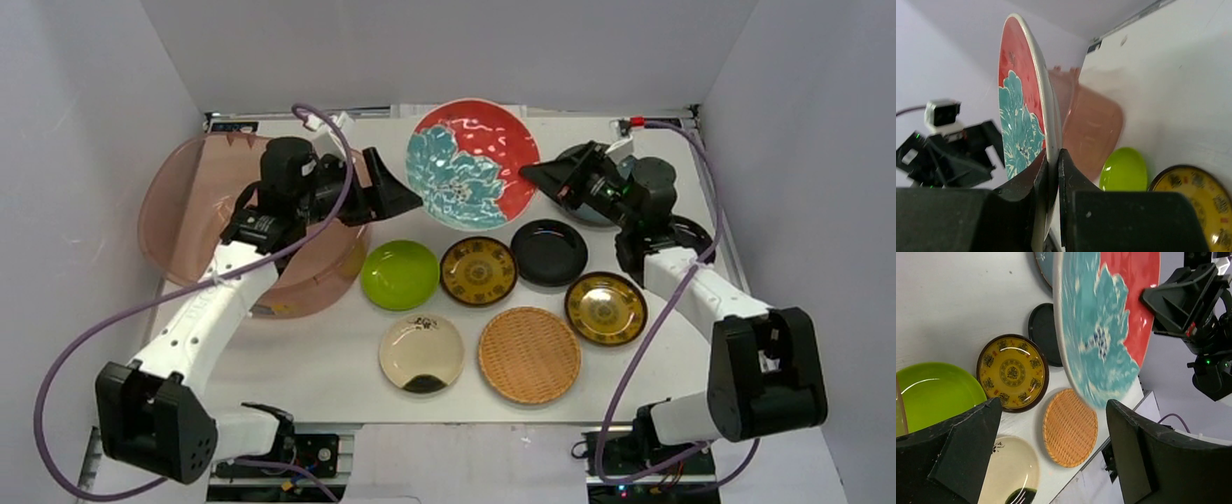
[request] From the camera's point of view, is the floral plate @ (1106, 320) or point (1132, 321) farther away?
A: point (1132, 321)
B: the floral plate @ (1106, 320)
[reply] A
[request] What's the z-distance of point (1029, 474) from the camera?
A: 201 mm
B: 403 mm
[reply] B
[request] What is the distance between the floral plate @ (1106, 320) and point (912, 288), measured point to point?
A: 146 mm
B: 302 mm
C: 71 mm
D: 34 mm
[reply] B
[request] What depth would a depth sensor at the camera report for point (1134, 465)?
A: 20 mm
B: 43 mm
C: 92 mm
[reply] C
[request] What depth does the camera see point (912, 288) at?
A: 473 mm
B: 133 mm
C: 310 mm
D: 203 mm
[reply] C
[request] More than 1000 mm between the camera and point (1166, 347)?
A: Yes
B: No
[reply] B
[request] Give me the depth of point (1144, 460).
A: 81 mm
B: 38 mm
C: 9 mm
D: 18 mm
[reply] A
